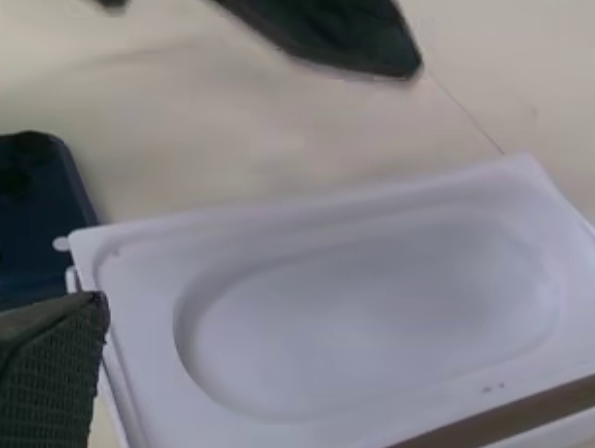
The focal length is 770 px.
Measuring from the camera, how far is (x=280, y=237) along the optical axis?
0.249 meters

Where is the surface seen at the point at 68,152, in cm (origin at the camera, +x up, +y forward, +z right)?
(2.5, 27.2, -8.1)

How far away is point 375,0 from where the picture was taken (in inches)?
7.34

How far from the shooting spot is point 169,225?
240 mm

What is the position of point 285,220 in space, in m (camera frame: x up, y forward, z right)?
(0.001, 0.253, -0.004)

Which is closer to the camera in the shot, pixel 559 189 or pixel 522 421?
pixel 522 421

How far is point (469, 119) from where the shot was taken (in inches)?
12.50

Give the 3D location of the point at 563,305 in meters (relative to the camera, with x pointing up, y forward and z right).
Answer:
(-0.026, 0.237, 0.083)

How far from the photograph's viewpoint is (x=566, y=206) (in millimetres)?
276

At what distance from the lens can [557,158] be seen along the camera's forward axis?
30.1 centimetres

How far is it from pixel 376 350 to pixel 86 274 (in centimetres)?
8.7

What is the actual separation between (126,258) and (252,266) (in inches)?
1.52

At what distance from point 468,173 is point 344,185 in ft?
0.159

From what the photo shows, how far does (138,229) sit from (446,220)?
0.104 meters

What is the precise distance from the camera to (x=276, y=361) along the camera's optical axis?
0.692ft

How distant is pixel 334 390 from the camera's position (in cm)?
20.5

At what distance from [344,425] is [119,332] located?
6.7cm

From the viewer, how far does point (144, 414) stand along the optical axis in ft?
0.635

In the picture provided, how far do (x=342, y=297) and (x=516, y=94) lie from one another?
15.6 cm
